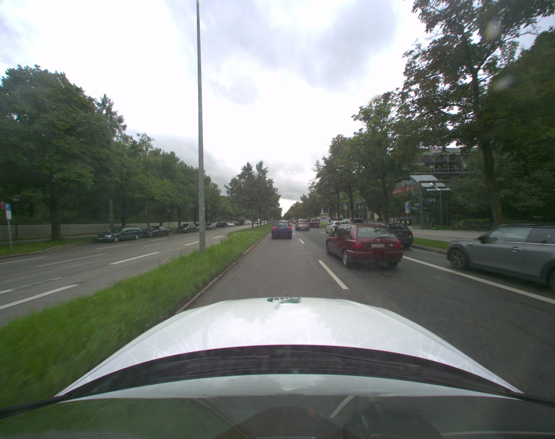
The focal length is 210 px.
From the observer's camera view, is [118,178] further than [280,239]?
Yes

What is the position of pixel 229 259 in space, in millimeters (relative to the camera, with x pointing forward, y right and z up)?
(6765, -1688, -1329)

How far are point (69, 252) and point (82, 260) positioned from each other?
18.8ft

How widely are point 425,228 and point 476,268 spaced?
2106cm

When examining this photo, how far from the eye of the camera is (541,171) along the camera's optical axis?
55.9 ft

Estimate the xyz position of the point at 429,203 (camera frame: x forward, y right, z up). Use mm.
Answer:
(23587, 16806, 1665)

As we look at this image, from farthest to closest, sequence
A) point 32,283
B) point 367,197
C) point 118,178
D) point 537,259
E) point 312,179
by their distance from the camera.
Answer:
point 367,197 → point 312,179 → point 118,178 → point 32,283 → point 537,259

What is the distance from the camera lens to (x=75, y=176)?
15525mm

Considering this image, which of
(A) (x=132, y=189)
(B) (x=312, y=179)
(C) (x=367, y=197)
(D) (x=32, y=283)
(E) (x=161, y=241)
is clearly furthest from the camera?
(C) (x=367, y=197)

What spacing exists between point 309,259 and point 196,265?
4.22 metres

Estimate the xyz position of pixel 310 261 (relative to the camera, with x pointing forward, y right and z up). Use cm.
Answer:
(758, 107, -155)

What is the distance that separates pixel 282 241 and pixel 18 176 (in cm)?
2228

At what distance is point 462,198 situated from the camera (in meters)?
20.1

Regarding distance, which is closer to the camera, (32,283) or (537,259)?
(537,259)

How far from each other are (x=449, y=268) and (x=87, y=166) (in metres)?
24.4

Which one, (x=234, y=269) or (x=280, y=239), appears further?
(x=280, y=239)

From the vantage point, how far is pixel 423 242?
475 inches

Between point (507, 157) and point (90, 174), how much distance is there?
128ft

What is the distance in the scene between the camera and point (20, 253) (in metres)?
12.5

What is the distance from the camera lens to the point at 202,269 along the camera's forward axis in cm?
517

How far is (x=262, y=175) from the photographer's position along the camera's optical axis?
94.9 ft

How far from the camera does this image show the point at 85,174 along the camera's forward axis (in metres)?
16.0

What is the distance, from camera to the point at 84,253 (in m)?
12.0
